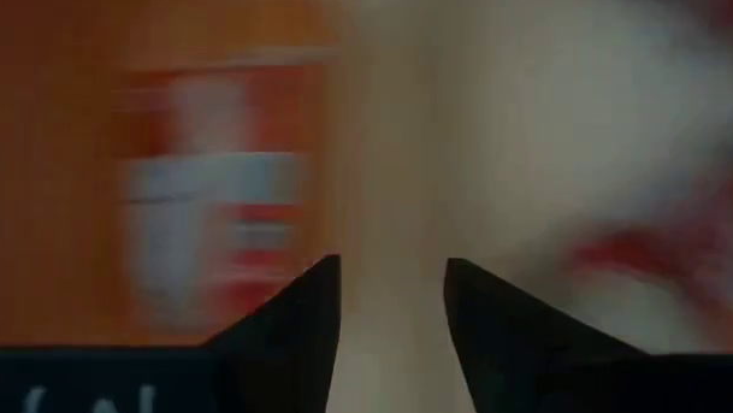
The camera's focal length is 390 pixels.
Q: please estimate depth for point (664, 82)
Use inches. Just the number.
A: 6.7
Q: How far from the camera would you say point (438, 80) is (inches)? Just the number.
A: 7.9
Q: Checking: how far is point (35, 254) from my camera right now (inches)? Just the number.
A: 8.8
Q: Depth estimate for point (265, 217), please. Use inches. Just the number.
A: 9.3
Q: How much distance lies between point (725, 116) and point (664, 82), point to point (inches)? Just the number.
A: 1.1
